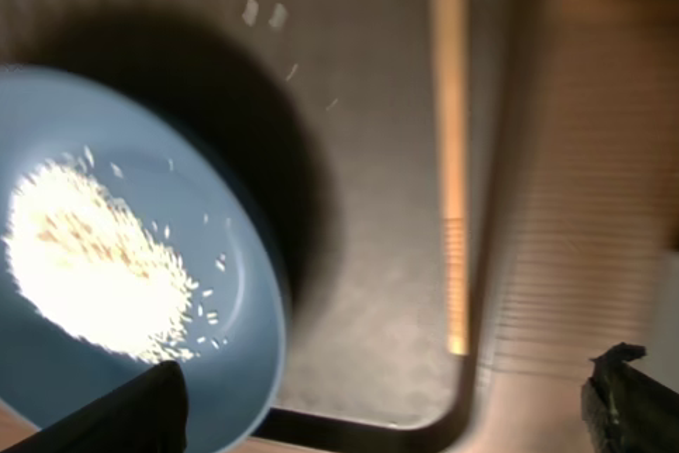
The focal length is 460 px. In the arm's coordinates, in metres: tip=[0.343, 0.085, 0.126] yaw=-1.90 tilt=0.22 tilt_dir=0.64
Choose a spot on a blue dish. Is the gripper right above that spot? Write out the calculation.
Blue dish: at (18, 116)
Where the gripper would land: (429, 226)
Error right in the image ≈ -0.187 m
Error up in the image ≈ 0.051 m
Image right, in the arm's axes = (cos(yaw), sin(yaw)) = (cos(-1.90), sin(-1.90)) = (-0.323, -0.946)
Image up, in the arm's axes = (-sin(yaw), cos(yaw)) = (0.946, -0.323)
Move = error right × image right + error up × image up = -0.187 × (-0.323, -0.946) + 0.051 × (0.946, -0.323) = (0.109, 0.160) m
Target = tip + move = (0.343, 0.085) + (0.109, 0.160) = (0.452, 0.245) m
Distance to move = √(0.109² + 0.160²) = 0.194 m
Lined up (within 0.02 m)? 0.194 ≥ 0.02, so no
